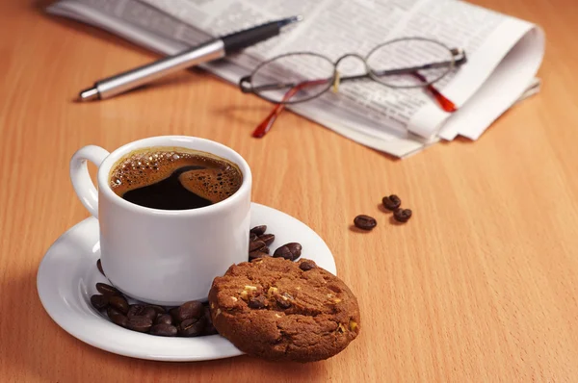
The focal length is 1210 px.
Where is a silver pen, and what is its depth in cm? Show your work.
Position in the image: (185, 61)
Edge pixels: (79, 97), (301, 18)
Span in the image = √((301 - 79)² + (97 - 18)²) = 236 px
True span ≈ 14.4 cm
Distance from the camera = focal length · true span / span in the image = 1210 · 14.4 / 236 = 73.8 cm
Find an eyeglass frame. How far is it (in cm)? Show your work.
Position in the image: (368, 71)
Edge pixels: (239, 85), (466, 58)
Span in the image = √((466 - 239)² + (85 - 58)²) = 229 px
True span ≈ 13.9 cm
Distance from the camera = focal length · true span / span in the image = 1210 · 13.9 / 229 = 73.4 cm
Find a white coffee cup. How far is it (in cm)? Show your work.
Position in the image: (165, 234)
Edge pixels: (70, 178), (236, 263)
Span in the image = √((236 - 70)² + (263 - 178)²) = 186 px
True span ≈ 7.8 cm
Distance from the camera = focal length · true span / span in the image = 1210 · 7.8 / 186 = 50.7 cm
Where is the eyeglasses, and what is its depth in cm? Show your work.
Position in the image: (376, 63)
Edge pixels: (241, 88), (466, 59)
Span in the image = √((466 - 241)² + (88 - 59)²) = 227 px
True span ≈ 13.9 cm
Distance from the camera = focal length · true span / span in the image = 1210 · 13.9 / 227 = 74.1 cm
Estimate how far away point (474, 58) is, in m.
0.736
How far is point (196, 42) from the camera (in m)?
0.771
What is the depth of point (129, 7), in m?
0.789
